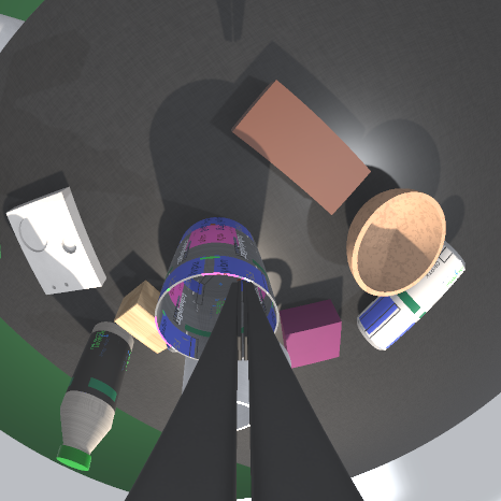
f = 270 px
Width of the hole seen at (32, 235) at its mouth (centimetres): 3.7cm
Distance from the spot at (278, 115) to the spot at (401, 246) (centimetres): 18.0cm
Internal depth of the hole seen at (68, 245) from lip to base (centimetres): 0.5cm
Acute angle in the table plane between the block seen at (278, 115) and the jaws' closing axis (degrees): 39°
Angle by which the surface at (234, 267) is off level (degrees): 89°
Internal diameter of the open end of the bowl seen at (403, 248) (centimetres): 9.1cm
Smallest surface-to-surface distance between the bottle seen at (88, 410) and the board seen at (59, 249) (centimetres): 5.7cm
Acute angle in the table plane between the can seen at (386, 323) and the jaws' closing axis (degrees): 53°
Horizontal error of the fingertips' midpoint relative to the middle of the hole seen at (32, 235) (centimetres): 19.4cm
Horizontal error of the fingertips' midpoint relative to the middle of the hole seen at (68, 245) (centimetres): 15.5cm
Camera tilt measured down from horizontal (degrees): 61°
